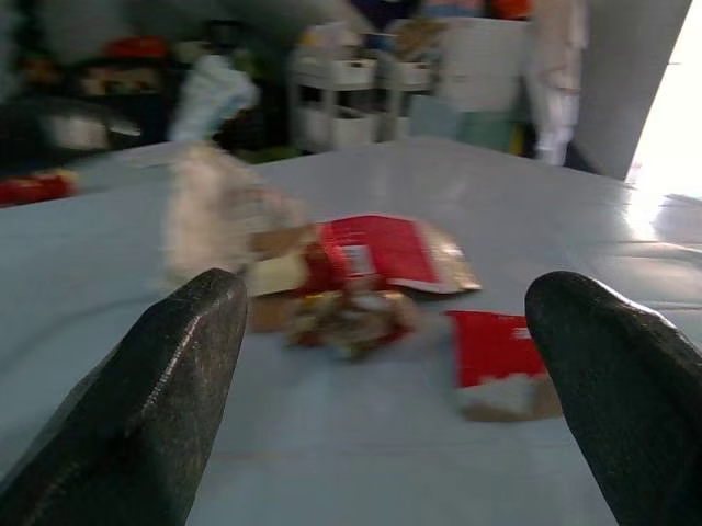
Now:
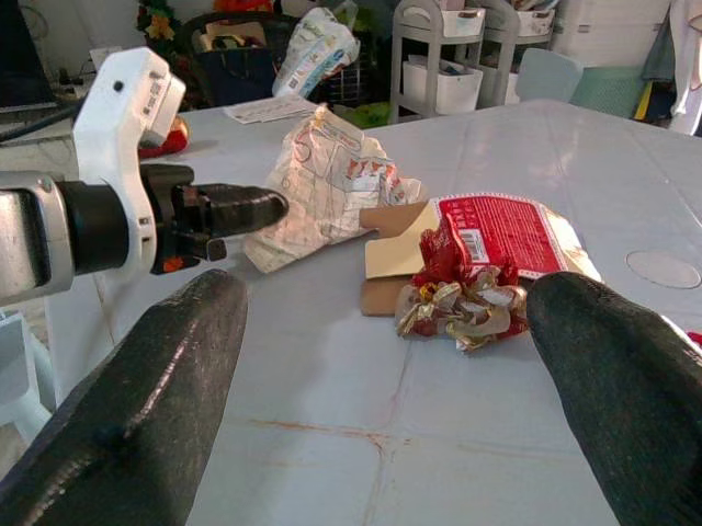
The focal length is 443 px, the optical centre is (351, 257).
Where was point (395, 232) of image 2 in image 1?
[279, 253]
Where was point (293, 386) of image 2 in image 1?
hidden
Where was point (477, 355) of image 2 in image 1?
[360, 360]
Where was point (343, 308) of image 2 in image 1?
hidden
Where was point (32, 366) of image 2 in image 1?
out of view
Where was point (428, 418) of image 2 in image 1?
[315, 423]
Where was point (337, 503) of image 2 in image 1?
out of view
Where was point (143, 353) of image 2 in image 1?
on the gripper
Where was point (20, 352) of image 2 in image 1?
out of view
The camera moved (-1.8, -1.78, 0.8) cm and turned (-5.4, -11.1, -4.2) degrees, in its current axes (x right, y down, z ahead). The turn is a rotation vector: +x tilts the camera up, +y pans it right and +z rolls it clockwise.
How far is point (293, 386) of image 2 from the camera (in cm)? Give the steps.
Match in image 1: hidden, so can't triangulate
Estimated depth ≈ 23.4 cm
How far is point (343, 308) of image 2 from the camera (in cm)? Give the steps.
Match in image 1: hidden, so can't triangulate
Estimated depth ≈ 28.8 cm
